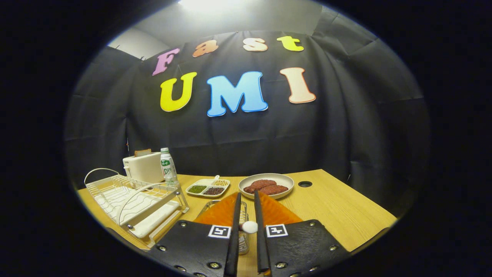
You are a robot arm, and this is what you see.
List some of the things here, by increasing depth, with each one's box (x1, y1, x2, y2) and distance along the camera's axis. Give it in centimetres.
1. brown meat patty: [259, 185, 288, 195]; 38.4 cm
2. plastic bottle: [160, 148, 180, 187]; 42.4 cm
3. brown meat patty: [243, 179, 276, 194]; 44.1 cm
4. white round plate: [239, 173, 294, 199]; 47.3 cm
5. white divided tray: [186, 175, 230, 198]; 49.2 cm
6. blue letter M: [207, 71, 268, 117]; 65.7 cm
7. yellow letter U: [160, 72, 197, 112]; 67.8 cm

